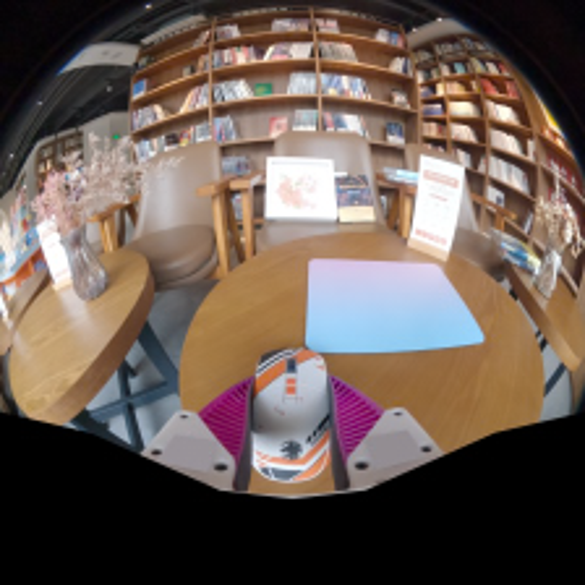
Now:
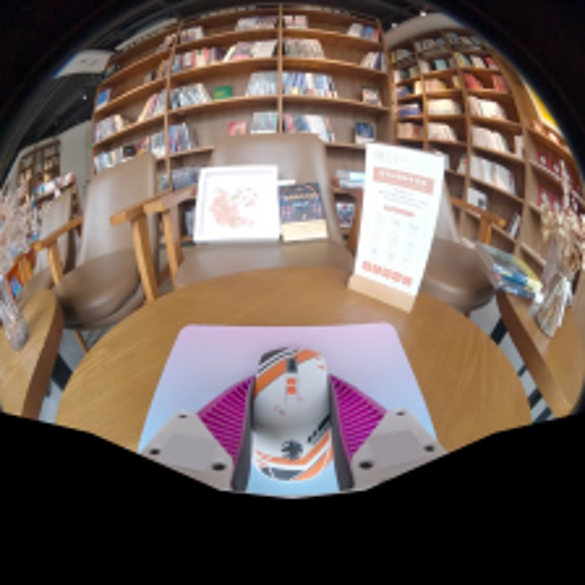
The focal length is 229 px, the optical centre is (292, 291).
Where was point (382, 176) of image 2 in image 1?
[429, 175]
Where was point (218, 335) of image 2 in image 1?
[336, 264]
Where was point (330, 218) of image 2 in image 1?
[376, 205]
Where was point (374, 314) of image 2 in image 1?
[426, 260]
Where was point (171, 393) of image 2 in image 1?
[318, 292]
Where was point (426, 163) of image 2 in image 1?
[455, 169]
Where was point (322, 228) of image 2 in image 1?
[370, 213]
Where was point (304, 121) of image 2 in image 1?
[342, 120]
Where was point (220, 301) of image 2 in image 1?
[327, 248]
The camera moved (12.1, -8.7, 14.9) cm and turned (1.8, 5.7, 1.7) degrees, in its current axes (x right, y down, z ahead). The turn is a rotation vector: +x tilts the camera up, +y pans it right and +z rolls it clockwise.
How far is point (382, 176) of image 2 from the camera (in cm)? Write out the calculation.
Match in image 1: (429, 175)
Lens distortion: too large to triangulate
Estimated depth ≈ 24.0 cm
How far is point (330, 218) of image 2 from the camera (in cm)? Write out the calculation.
Match in image 1: (376, 205)
Lens distortion: too large to triangulate
Estimated depth ≈ 76.0 cm
